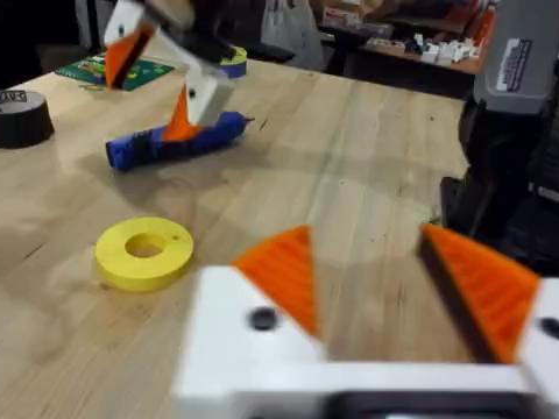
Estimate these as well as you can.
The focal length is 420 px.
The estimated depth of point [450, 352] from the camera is 358 mm.
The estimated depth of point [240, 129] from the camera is 616 mm.
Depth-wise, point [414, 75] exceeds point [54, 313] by 1422 mm.
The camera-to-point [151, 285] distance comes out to 367 mm.
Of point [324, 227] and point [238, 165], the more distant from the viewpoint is point [238, 165].
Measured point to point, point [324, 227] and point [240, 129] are 221 mm apart.
